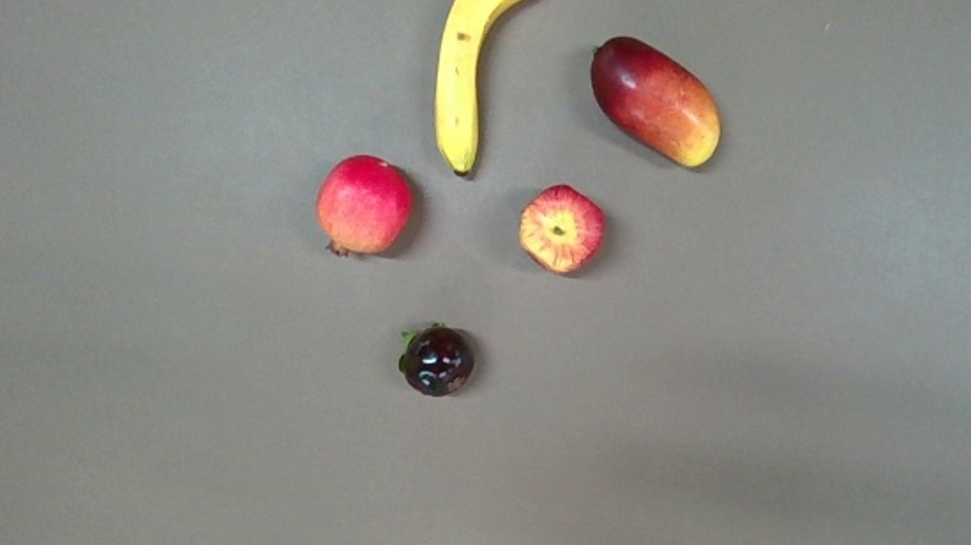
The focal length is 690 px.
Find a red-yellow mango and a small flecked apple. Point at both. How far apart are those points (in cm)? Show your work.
Red-yellow mango: pixel (655, 101), depth ≈ 52.6 cm
Small flecked apple: pixel (562, 226), depth ≈ 53.7 cm
Difference in the image plane ≈ 11.9 cm
Depth difference = 53.7 − 52.6 = 1.1 cm
Total distance = √(difference in the image plane² + depth difference²) = √(11.9² + 1.1²) = 12.0 cm
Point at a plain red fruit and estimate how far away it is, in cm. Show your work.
Pixel: (366, 205)
Edges: (365, 156), (365, 254)
Size in the image = 254 − 156 = 98 px
Physical size ≈ 7.9 cm
Depth = focal length × physical size / size in the image = 690 × 7.9 / 98 = 55.6 cm
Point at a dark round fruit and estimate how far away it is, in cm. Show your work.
Pixel: (438, 357)
Edges: (422, 394), (454, 331)
Size in the image = √((454 − 422)² + (394 − 331)²) = 71 px
Physical size ≈ 6.0 cm
Depth = focal length × physical size / size in the image = 690 × 6.0 / 71 = 58.3 cm
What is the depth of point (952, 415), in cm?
60.9
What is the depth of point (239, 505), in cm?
66.2
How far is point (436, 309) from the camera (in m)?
0.619
